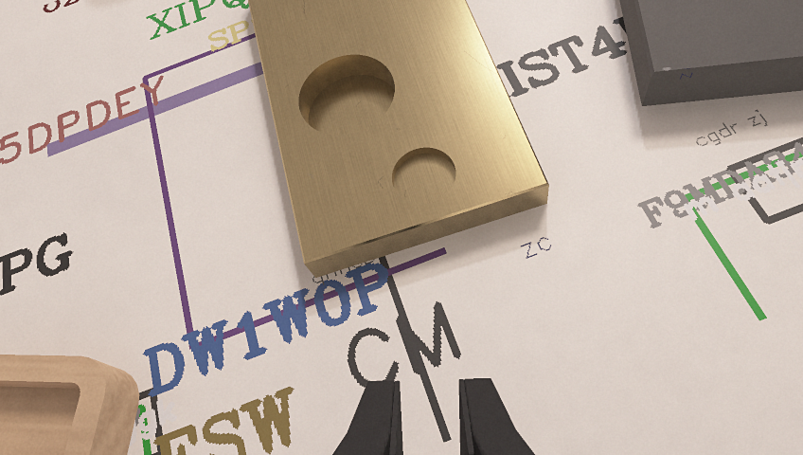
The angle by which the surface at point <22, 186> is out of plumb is 90 degrees.
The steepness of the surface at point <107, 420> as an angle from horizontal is 90 degrees.
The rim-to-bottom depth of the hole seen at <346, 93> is 10 millimetres.
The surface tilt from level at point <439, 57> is 0 degrees.
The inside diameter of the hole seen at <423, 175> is 17 millimetres.
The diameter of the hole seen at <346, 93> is 29 millimetres.
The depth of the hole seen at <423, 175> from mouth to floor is 3 millimetres.
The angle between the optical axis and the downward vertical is 27 degrees.
